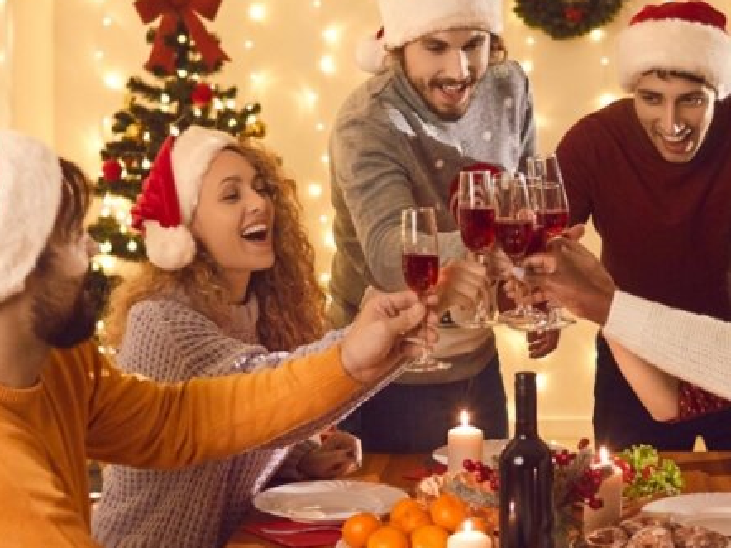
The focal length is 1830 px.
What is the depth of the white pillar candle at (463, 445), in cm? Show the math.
Edges: (462, 412), (462, 469)
Real size ≈ 8.7 cm
Size in pixels = 469 - 412 = 57 px
Distance = focal length * real size / size in pixels = 1830 * 8.7 / 57 = 279.3 cm
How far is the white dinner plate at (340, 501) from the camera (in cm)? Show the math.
Edges: (253, 504), (407, 496)
Real size ≈ 23.8 cm
Size in pixels = sqrt((407 - 253)^2 + (504 - 496)^2) = 154 px
Distance = focal length * real size / size in pixels = 1830 * 23.8 / 154 = 282.8 cm
